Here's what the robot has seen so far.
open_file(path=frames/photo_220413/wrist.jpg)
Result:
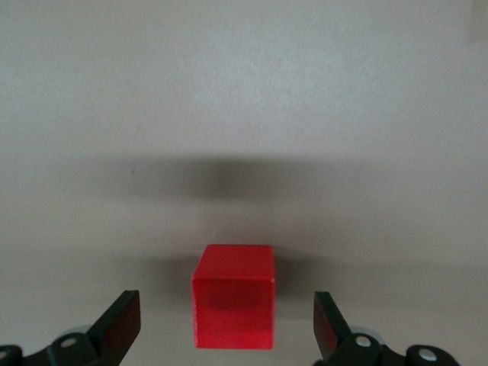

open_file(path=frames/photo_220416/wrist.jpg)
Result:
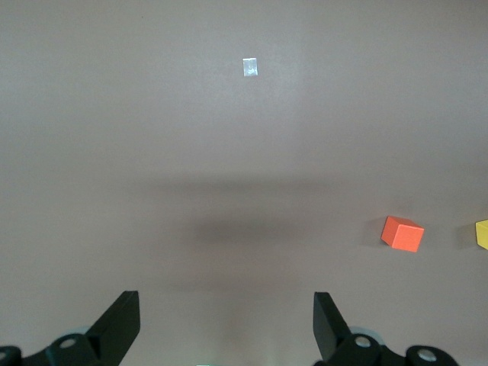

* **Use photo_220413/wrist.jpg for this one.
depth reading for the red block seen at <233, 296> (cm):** 17.2
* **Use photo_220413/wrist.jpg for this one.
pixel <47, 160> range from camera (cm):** 20.9
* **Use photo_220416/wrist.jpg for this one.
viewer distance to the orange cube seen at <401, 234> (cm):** 54.5
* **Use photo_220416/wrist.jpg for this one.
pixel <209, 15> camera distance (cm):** 50.5
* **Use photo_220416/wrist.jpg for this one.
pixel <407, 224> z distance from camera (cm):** 55.0
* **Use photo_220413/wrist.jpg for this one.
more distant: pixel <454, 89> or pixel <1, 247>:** pixel <1, 247>
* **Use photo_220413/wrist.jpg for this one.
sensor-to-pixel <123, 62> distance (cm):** 19.3
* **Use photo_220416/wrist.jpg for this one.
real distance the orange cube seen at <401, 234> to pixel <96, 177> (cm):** 58.8
